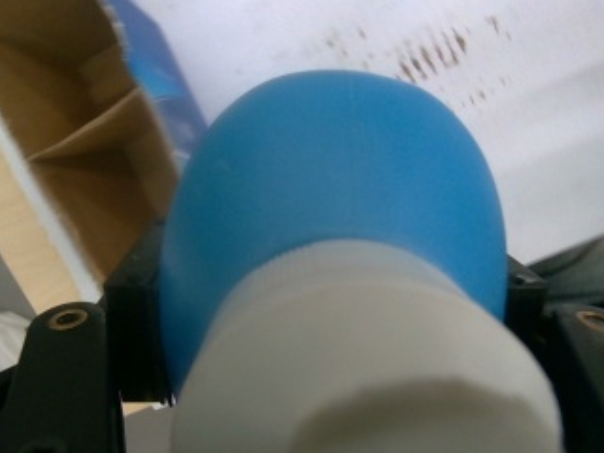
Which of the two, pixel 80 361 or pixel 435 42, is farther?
pixel 435 42

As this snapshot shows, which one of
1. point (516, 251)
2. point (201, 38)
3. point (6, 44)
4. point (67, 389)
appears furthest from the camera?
point (516, 251)

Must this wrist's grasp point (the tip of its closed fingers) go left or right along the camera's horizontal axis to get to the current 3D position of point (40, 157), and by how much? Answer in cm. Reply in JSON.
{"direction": "left", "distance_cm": 18.2}

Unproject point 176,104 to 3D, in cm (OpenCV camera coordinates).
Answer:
(-10.3, -10.0, 32.7)

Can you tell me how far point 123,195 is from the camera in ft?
1.248

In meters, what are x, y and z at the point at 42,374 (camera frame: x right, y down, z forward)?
(-0.045, 0.026, 0.067)

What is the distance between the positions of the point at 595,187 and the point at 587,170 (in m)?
0.020

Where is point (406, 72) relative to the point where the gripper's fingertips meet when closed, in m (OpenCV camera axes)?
(0.103, -0.154, 0.302)

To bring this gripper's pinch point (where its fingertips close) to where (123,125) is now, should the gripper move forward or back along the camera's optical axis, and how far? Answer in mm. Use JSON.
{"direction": "forward", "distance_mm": 205}

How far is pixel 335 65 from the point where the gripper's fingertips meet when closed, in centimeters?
34.1

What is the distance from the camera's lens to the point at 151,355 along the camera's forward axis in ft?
0.298

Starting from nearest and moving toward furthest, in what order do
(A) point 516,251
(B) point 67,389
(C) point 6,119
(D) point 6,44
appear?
(B) point 67,389
(C) point 6,119
(D) point 6,44
(A) point 516,251

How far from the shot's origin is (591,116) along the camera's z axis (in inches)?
16.72

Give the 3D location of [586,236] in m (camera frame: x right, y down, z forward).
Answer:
(0.293, 0.011, 0.450)

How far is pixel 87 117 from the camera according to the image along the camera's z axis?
0.384 m

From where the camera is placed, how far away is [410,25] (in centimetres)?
40.5

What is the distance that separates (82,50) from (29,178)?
164 mm

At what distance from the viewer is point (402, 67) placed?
413 mm

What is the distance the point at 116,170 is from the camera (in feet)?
1.265

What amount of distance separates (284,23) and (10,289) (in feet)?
4.060

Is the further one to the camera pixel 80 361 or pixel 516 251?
pixel 516 251

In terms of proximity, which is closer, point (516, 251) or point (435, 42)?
point (435, 42)

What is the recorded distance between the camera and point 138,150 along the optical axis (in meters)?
0.422

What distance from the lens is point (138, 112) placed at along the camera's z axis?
0.304 meters

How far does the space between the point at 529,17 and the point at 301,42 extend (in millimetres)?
216

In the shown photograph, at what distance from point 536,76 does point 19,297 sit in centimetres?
138.9

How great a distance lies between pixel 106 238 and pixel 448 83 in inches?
13.79
